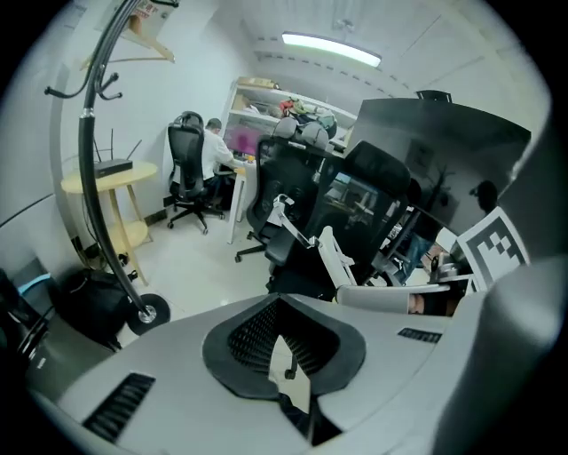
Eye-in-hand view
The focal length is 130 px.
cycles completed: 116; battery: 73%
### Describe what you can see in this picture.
A fisheye view of a small, bright office with black chairs, monitors, a round wooden side table, a coat stand and a person in a white top working at a desk near some shelves.

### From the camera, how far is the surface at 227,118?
174.7 cm

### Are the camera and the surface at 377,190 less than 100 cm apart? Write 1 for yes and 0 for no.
1

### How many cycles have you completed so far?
I have completed 116 cycles.

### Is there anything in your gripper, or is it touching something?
I can't see the gripper clearly holding or touching any object.

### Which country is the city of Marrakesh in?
Marrakesh is in Morocco.

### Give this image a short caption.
Fisheye view of a cluttered office

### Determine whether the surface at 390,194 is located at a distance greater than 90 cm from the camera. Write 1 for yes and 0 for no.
0

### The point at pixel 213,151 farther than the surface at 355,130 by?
23.8 cm

